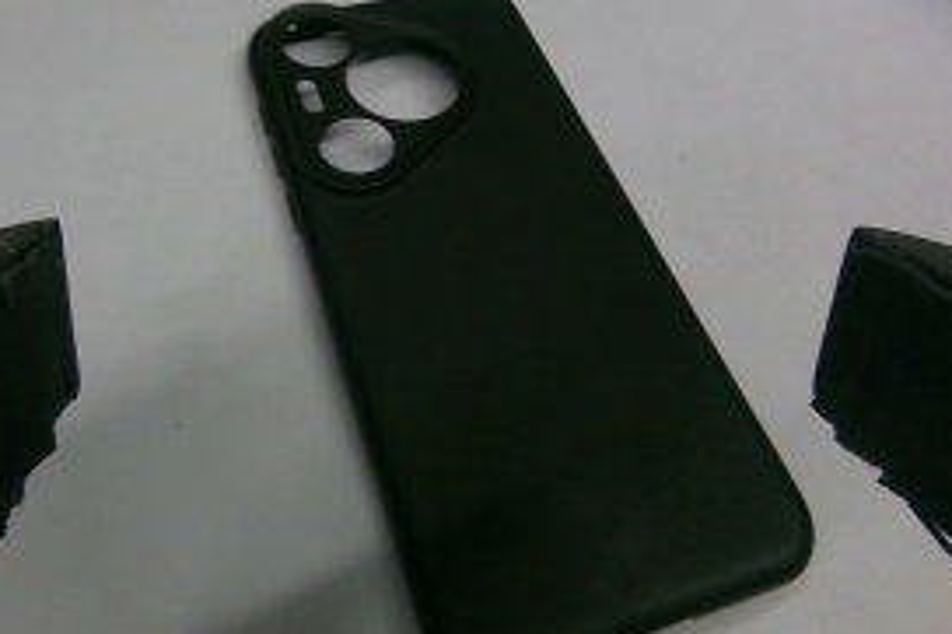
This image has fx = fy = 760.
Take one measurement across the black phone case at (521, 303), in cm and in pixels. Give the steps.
Actual size ≈ 7.5 cm
Edges: (345, 358), (663, 260)
Apparent size = √((663 − 345)² + (358 − 260)²) = 333 px
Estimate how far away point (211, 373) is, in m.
0.16
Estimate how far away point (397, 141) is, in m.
0.18
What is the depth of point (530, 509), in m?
0.14
